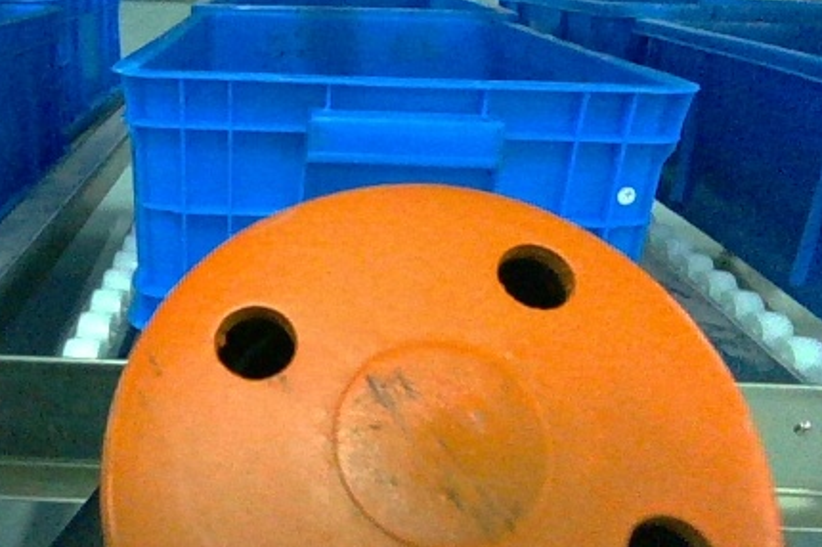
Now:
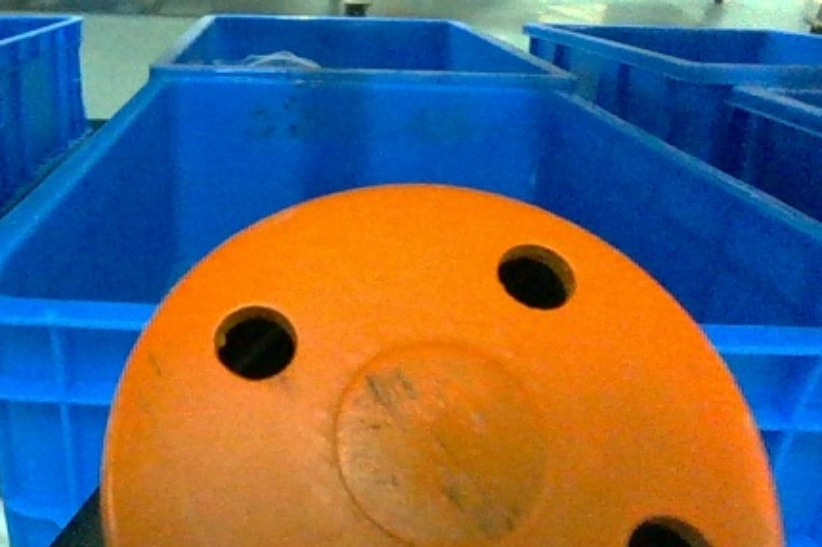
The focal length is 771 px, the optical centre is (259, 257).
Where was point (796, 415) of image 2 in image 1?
[577, 131]
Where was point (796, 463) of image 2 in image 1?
[584, 165]
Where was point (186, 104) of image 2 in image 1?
[220, 31]
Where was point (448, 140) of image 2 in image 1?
[419, 60]
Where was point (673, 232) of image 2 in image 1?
hidden
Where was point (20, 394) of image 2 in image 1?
[159, 123]
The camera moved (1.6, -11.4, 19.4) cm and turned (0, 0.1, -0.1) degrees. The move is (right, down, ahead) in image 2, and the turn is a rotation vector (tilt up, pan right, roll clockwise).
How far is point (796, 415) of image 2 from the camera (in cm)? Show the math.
Same point in image 1: (577, 131)
Lens distortion: small
Corrected for the turn = (577, 131) rotated by (0, -0.1, 0.1) degrees = (576, 132)
Disparity in y = 132 - 415 = -283 px
Pixels from centre = 132 - 257 = -125 px
Depth = (focal length × move down - pixels from centre × move ahead) / disparity = (771 × (-11.4) - (-125) × 19.4) / (-283) = (-8789.4 - (-2425)) / (-283) = -6364.4 / (-283) = 22.5 cm
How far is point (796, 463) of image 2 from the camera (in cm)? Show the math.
Same point in image 1: (584, 165)
Lens distortion: small
Corrected for the turn = (584, 165) rotated by (0, -0.1, 0.1) degrees = (583, 166)
Disparity in y = 166 - 463 = -297 px
Pixels from centre = 166 - 257 = -91 px
Depth = (focal length × move down - pixels from centre × move ahead) / disparity = (771 × (-11.4) - (-91) × 19.4) / (-297) = (-8789.4 - (-1765.4)) / (-297) = -7024 / (-297) = 23.6 cm
